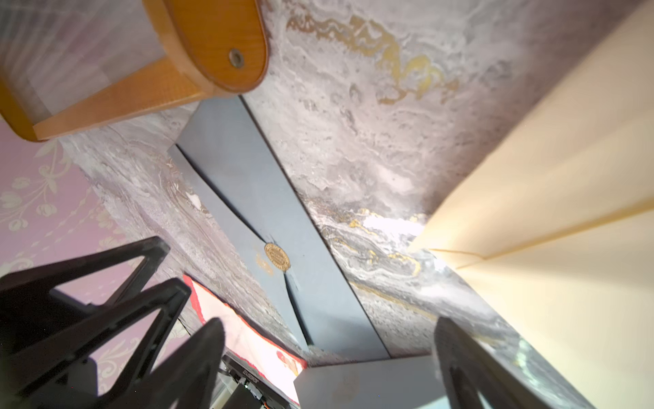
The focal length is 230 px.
Q1. The dark grey-blue envelope at 247,199 is the target. How far do I shift sideways and vertically to align?
(a) left by 61 millimeters; up by 12 millimeters
(b) right by 61 millimeters; up by 12 millimeters
A1. (a) left by 61 millimeters; up by 12 millimeters

Q2. So how far away from us is the dark grey-blue envelope at 247,199 in this picture?
(a) 315 millimeters
(b) 171 millimeters
A2. (b) 171 millimeters

